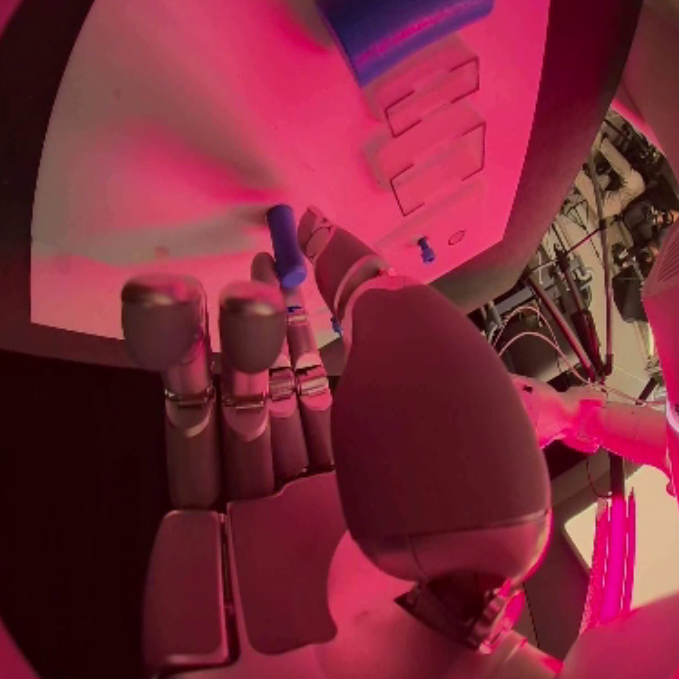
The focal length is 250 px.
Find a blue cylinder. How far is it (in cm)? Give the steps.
Pixel: (284, 229)
Edge pixels: (276, 206), (294, 285)
Span in the image = √((294 − 276)² + (285 − 206)²) = 81 px
True span ≈ 4.1 cm
Depth = focal length × true span / span in the image = 250 × 4.1 / 81 = 12.7 cm
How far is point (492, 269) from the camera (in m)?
0.425
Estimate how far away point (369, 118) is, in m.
0.114
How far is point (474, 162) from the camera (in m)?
0.138
